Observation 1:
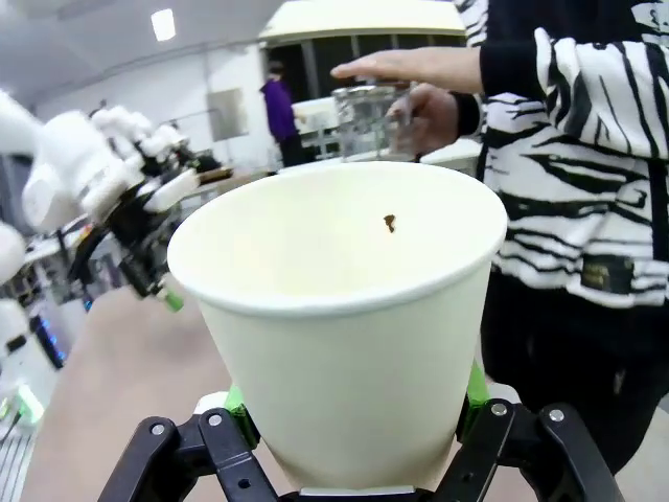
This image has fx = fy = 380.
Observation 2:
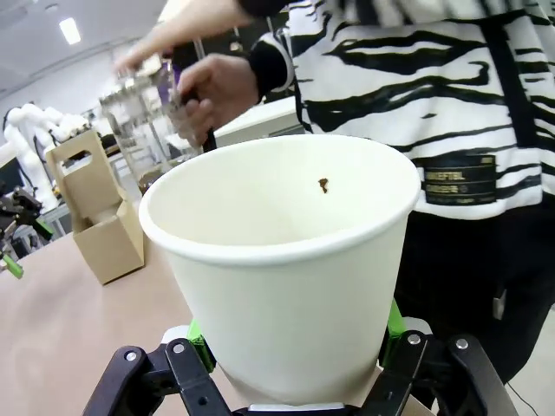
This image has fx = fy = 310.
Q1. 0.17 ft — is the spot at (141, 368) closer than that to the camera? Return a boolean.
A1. false

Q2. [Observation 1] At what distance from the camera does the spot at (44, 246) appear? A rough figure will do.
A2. 6 ft

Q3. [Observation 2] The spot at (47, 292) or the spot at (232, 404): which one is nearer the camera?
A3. the spot at (232, 404)

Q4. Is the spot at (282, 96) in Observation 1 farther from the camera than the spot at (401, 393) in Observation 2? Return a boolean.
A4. true

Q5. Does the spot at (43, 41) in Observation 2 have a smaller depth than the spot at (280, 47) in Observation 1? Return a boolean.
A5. true

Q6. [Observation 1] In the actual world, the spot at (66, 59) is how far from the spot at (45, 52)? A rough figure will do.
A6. 2 ft

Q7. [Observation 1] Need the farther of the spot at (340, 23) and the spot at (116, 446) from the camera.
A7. the spot at (340, 23)

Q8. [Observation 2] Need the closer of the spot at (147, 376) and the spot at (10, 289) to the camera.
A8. the spot at (147, 376)

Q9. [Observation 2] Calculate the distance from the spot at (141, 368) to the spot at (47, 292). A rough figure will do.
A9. 2 ft

